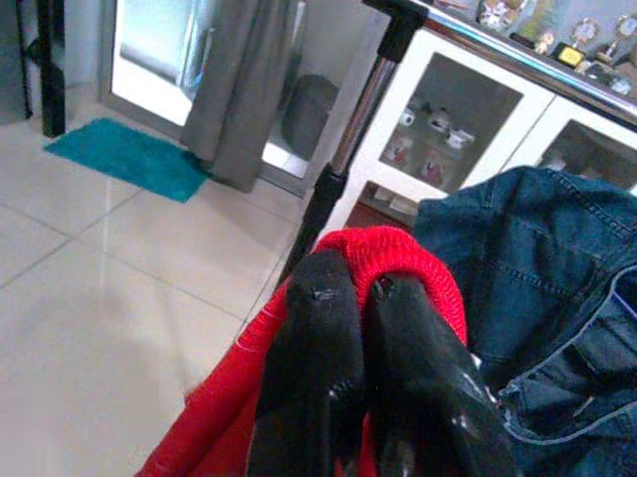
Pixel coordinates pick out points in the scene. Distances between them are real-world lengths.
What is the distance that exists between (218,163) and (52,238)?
553 millimetres

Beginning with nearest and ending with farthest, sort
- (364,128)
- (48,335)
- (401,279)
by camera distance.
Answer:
(401,279) → (364,128) → (48,335)

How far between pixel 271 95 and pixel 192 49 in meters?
0.454

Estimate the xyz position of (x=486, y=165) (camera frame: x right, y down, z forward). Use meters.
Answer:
(0.428, -0.194, 1.039)

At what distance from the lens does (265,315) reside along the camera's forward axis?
96 millimetres

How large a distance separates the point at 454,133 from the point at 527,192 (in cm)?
63.1

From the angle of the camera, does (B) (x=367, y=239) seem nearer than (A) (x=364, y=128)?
Yes

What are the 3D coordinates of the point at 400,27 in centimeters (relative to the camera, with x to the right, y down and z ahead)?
(6.9, -18.6, 34.7)

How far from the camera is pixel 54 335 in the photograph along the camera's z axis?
2.938ft

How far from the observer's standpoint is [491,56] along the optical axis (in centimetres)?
32.9

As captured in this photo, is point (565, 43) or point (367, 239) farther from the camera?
point (565, 43)

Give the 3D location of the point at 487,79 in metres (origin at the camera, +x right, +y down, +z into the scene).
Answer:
(0.390, -0.381, 0.939)

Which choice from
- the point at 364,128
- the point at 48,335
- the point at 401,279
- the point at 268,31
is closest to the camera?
the point at 401,279

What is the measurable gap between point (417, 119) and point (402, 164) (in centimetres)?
14.1

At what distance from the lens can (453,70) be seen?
94.6 cm

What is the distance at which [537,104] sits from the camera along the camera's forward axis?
0.935 meters

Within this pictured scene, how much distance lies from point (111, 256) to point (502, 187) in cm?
100.3

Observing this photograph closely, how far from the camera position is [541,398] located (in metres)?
0.427

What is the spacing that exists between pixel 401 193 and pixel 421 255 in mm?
1076

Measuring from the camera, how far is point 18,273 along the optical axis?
966 millimetres

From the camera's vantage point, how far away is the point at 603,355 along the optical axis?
425mm

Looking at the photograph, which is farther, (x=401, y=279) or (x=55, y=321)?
(x=55, y=321)

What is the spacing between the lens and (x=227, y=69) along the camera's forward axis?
121.5cm
